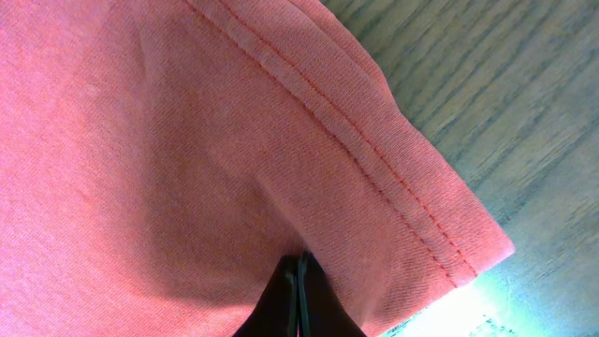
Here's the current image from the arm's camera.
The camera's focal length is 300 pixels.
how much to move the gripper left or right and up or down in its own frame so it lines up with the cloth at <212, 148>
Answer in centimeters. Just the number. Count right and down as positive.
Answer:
(-2.6, -3.8)
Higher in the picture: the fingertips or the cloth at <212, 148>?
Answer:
the cloth at <212, 148>
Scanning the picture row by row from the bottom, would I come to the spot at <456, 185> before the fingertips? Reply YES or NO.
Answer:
NO
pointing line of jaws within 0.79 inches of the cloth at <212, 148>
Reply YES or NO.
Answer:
NO
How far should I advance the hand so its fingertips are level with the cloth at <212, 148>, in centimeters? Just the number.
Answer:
1.5
